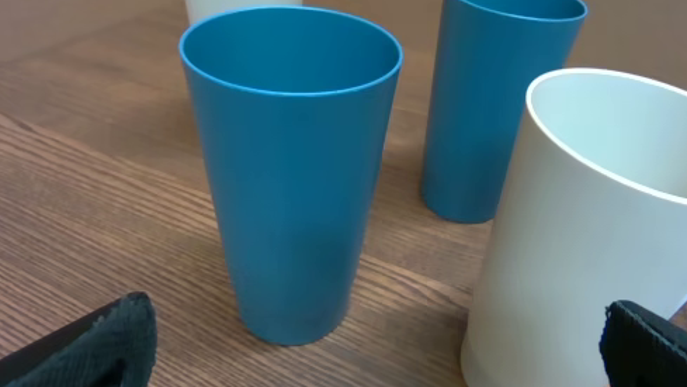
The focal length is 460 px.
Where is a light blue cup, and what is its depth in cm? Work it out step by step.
Location: (292, 68)
Endpoints: (281, 7), (346, 304)
Size in pixels = sqrt((346 - 281)^2 + (304 - 7)^2) = 304 px
Actual size: about 16.3 cm
Distance from the camera = focal length * actual size / size in pixels = 460 * 16.3 / 304 = 24.7 cm
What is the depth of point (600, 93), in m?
0.20
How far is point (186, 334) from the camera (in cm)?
25.5
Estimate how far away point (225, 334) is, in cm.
25.8
